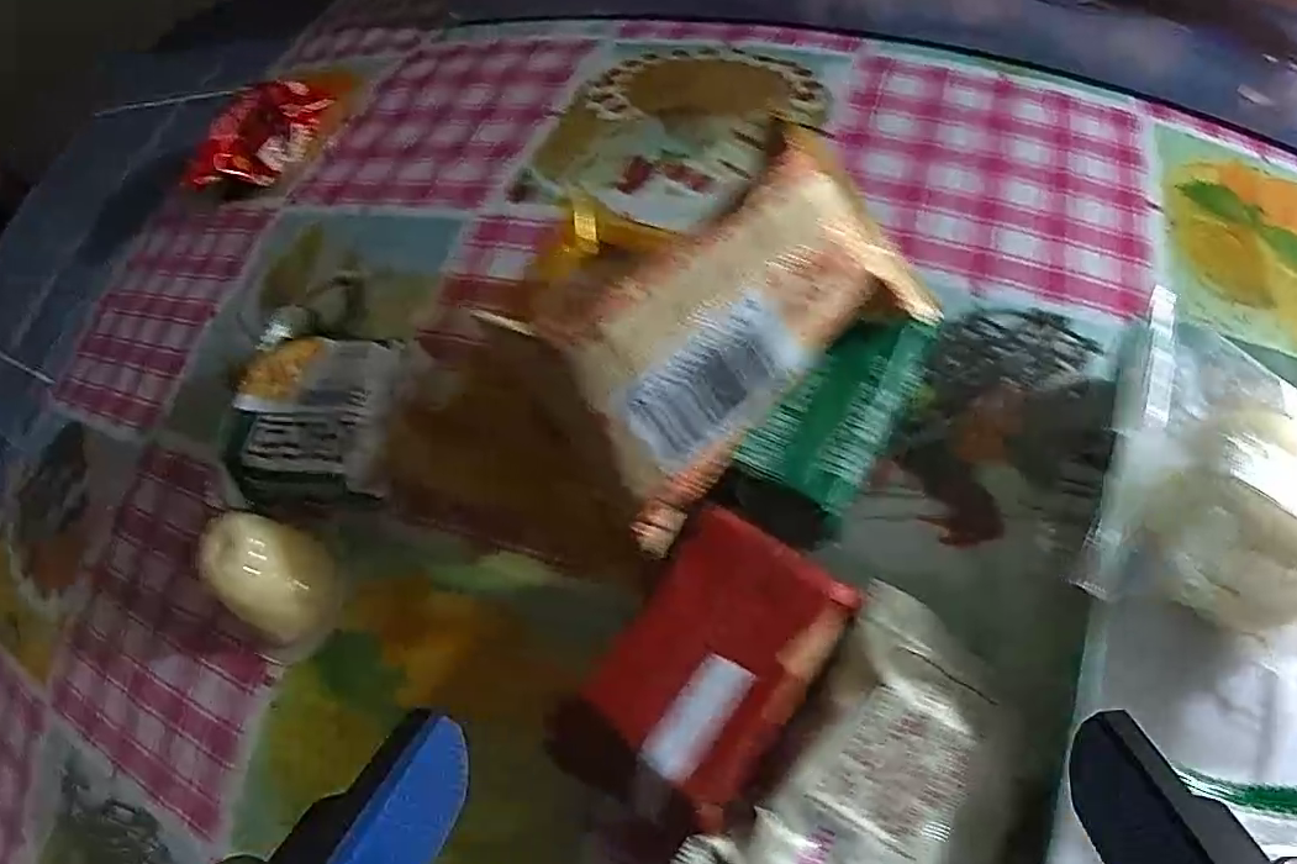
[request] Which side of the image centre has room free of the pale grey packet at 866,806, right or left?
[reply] Left.
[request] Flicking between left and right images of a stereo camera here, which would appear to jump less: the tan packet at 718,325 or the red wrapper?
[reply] The red wrapper.
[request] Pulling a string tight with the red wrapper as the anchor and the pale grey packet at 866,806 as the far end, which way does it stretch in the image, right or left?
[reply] Right.
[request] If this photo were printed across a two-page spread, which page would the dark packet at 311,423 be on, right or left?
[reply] Left.
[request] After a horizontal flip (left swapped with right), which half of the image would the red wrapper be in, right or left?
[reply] Right.
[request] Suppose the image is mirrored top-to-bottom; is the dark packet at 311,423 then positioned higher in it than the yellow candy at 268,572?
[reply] No.
